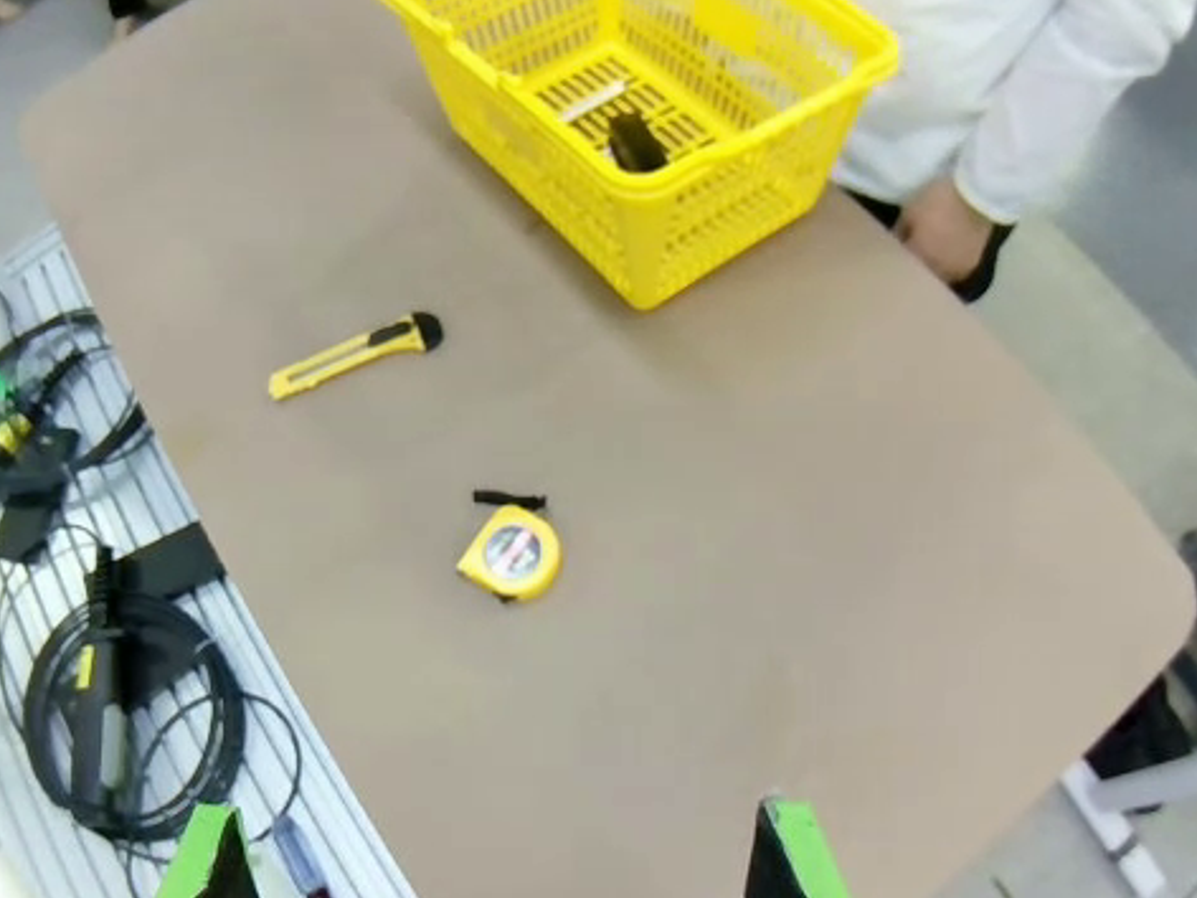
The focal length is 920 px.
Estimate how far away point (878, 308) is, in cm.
66.9
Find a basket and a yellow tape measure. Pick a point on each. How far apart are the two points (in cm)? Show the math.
Basket: pixel (556, 26), depth ≈ 75.7 cm
Yellow tape measure: pixel (511, 559), depth ≈ 61.7 cm
Difference across the image ≈ 48.9 cm
Depth difference = 75.7 - 61.7 = 14.0 cm
Straight-line distance = √(difference across the image² + depth difference²) = √(48.9² + 14.0²) = 50.9 cm
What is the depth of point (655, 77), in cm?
77.2
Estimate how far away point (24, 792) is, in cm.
77.9
